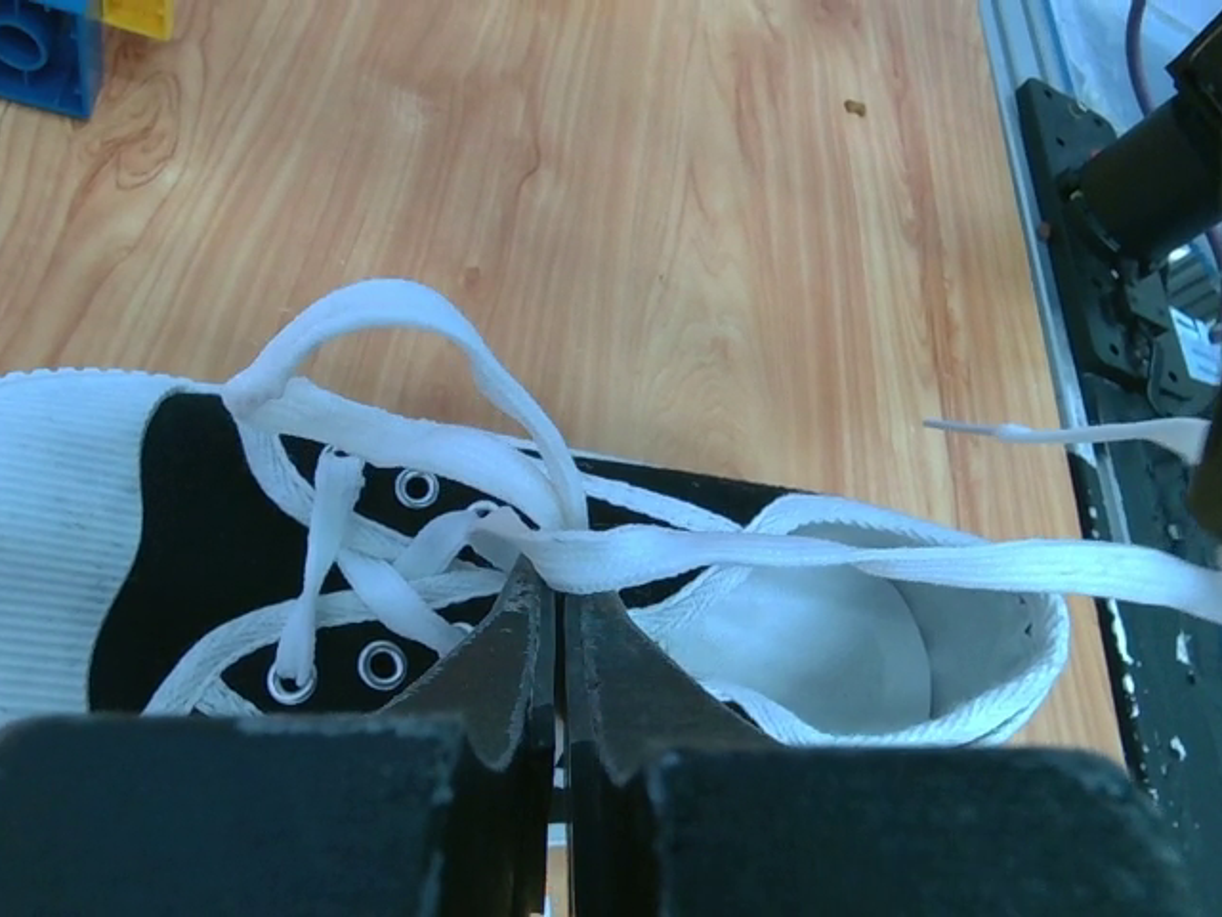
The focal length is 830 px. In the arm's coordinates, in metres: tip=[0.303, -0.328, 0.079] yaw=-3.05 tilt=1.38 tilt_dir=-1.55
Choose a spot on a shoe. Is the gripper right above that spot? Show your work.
Shoe: pixel (136, 543)
Spot straight below the gripper: (464, 654)
Offset right in the image ≈ -0.073 m
Offset up in the image ≈ 0.004 m
Image right, in the arm's axes = (cos(yaw), sin(yaw)) = (cos(-3.05), sin(-3.05)) = (-0.996, -0.091)
Image up, in the arm's axes = (-sin(yaw), cos(yaw)) = (0.091, -0.996)
Move = offset right × image right + offset up × image up = -0.073 × (-0.996, -0.091) + 0.004 × (0.091, -0.996) = (0.073, 0.003) m
New position = tip + move = (0.303, -0.328) + (0.073, 0.003) = (0.376, -0.325) m
Distance to move = √(0.073² + 0.003²) = 0.073 m
Lined up (within 0.02 m)? 0.073 ≥ 0.02, so no
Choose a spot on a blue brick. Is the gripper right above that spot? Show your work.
Blue brick: pixel (12, 48)
Spot straight below the gripper: (464, 654)
Offset right in the image ≈ -0.132 m
Offset up in the image ≈ 0.135 m
Image right, in the arm's axes = (cos(yaw), sin(yaw)) = (cos(-3.05), sin(-3.05)) = (-0.996, -0.091)
Image up, in the arm's axes = (-sin(yaw), cos(yaw)) = (0.091, -0.996)
Move = offset right × image right + offset up × image up = -0.132 × (-0.996, -0.091) + 0.135 × (0.091, -0.996) = (0.144, -0.122) m
New position = tip + move = (0.303, -0.328) + (0.144, -0.122) = (0.447, -0.450) m
Distance to move = √(0.144² + (-0.122)²) = 0.189 m
Lined up (within 0.02 m)? 0.189 ≥ 0.02, so no
